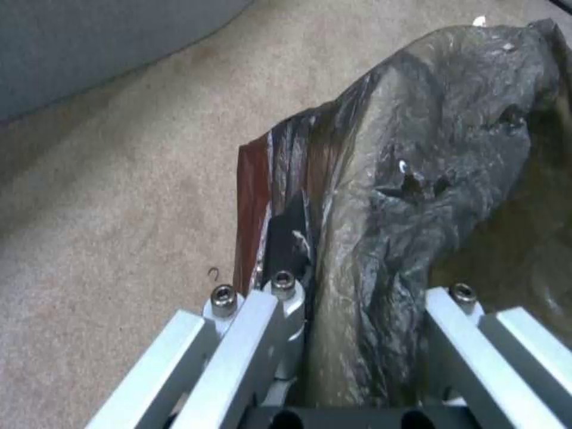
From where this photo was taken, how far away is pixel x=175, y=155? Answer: 44.9 cm, roughly.
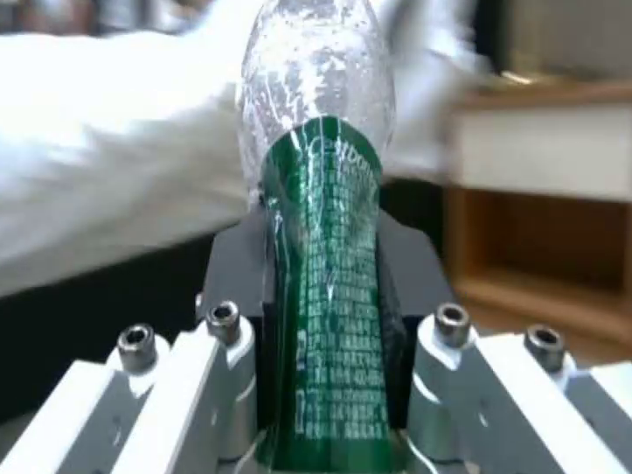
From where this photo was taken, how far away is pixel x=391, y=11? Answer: 88.6 cm, roughly.
